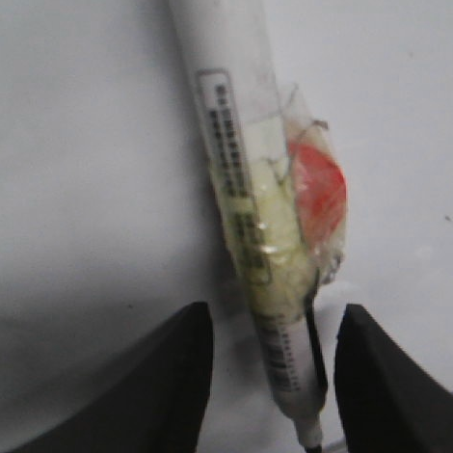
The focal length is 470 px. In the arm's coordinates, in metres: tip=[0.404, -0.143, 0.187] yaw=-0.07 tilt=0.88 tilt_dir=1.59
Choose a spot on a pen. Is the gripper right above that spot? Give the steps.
Pen: at (232, 106)
Going straight down, the gripper lands at: (274, 337)
Gap right in the picture ≈ -0.004 m
Gap up in the picture ≈ 0.029 m
Picture right, in the arm's axes = (cos(yaw), sin(yaw)) = (cos(-0.07), sin(-0.07)) = (0.998, -0.070)
Picture up, in the arm's axes = (-sin(yaw), cos(yaw)) = (0.070, 0.998)
Move = gap right × picture right + gap up × picture up = -0.004 × (0.998, -0.070) + 0.029 × (0.070, 0.998) = (-0.002, 0.029) m
Goal = tip + move = (0.404, -0.143) + (-0.002, 0.029) = (0.402, -0.114) m
Length of the move = √((-0.002)² + 0.029²) = 0.029 m
Lined up (within 0.02 m)? 0.029 ≥ 0.02, so no
